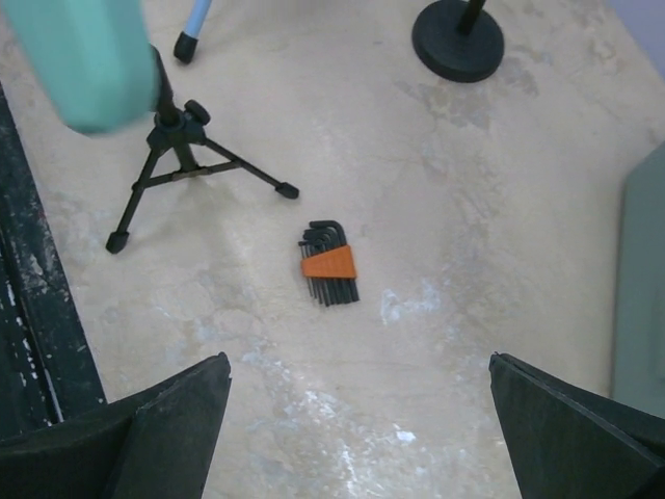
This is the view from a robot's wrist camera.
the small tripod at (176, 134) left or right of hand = left
